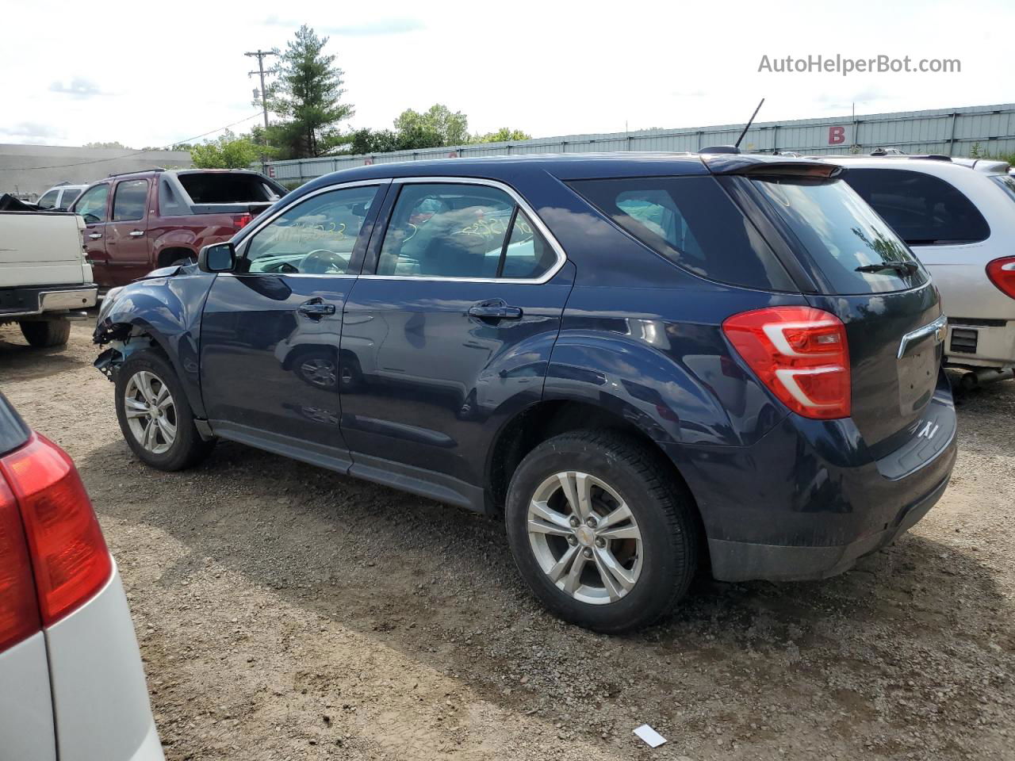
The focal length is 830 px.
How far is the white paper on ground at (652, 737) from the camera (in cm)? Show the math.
Edges: (638, 726), (661, 746)
Physical size: about 9.5 cm
Size in the image = sqrt((661 - 638)^2 + (746 - 726)^2) = 30 px
Distance from the camera = focal length * physical size / size in the image = 830 * 9.5 / 30 = 262.8 cm
